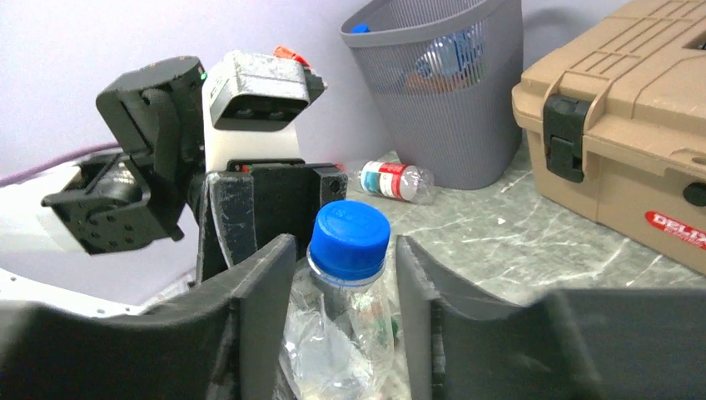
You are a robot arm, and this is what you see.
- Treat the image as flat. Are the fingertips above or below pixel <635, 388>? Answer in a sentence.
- The fingertips appear above pixel <635, 388> in the image.
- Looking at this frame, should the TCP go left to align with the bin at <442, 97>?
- nope
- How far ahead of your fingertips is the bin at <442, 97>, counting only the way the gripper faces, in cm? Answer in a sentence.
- In the gripper's forward direction, the gap from the tips to the bin at <442, 97> measures 35.9 centimetres.
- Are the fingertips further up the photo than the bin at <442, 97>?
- Nope.
